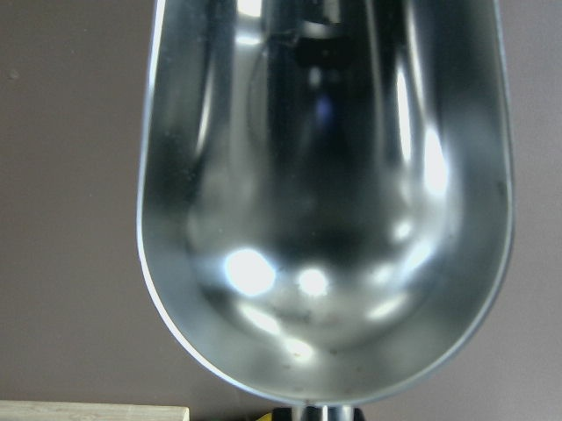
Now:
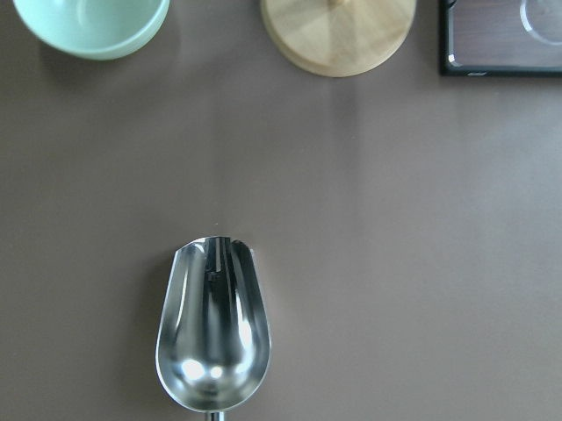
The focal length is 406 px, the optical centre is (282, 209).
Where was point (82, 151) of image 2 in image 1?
out of view
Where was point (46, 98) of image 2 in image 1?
out of view
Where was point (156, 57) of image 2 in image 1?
out of view
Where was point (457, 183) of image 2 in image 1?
out of view
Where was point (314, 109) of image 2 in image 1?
out of view
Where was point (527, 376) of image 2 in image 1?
out of view
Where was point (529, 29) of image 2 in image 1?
out of view
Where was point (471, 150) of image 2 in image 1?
out of view
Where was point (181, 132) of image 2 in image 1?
out of view
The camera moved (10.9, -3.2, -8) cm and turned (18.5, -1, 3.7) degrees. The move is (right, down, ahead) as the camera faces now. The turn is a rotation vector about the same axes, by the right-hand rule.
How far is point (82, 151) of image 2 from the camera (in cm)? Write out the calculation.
Same point in image 1: out of view, so can't triangulate
Estimated depth ≈ 38.0 cm
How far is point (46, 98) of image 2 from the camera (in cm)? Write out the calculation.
Same point in image 1: out of view, so can't triangulate
Estimated depth ≈ 38.1 cm
